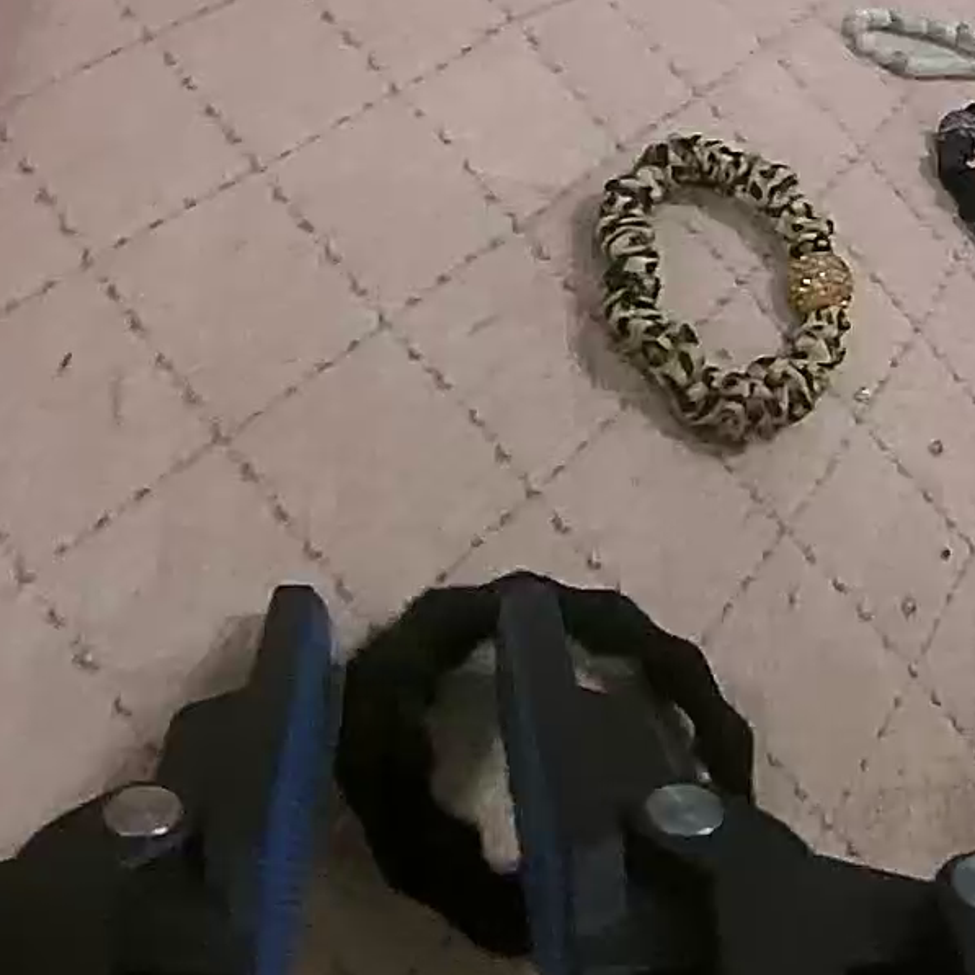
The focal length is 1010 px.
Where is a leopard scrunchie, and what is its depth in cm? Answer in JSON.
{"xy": [747, 402], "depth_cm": 16.0}
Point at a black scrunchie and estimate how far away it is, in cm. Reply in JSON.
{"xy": [964, 129], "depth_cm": 22.8}
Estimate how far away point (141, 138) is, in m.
0.158
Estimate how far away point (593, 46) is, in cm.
20.4
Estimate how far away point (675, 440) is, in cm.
16.0
